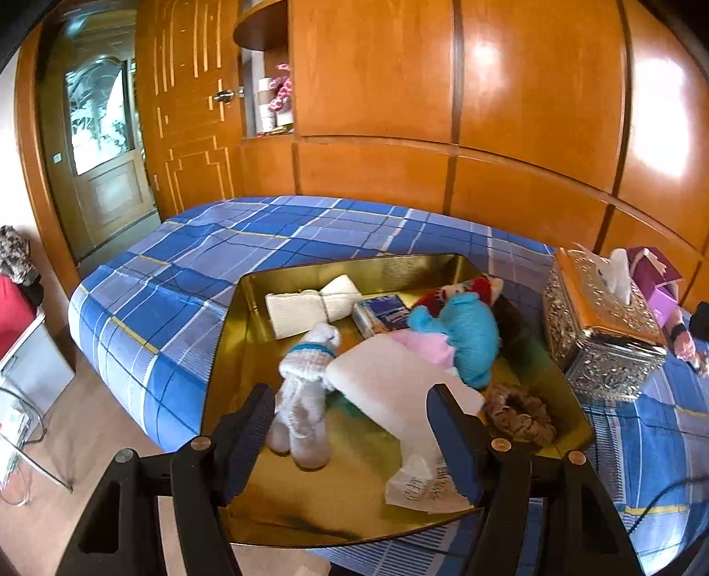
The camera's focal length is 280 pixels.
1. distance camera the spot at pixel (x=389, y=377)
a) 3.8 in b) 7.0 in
b
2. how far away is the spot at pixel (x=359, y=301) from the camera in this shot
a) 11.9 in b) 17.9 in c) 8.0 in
a
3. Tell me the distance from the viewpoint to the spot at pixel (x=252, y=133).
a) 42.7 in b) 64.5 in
a
